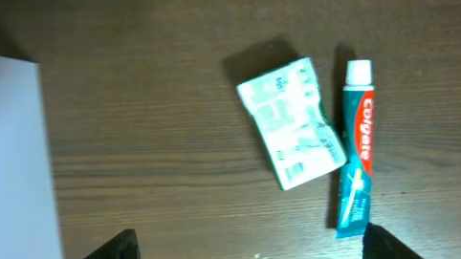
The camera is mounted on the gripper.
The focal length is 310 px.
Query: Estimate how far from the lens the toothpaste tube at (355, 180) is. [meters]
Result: 0.243
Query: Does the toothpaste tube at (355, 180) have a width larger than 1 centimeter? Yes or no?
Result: Yes
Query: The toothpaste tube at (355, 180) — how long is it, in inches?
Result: 5.6
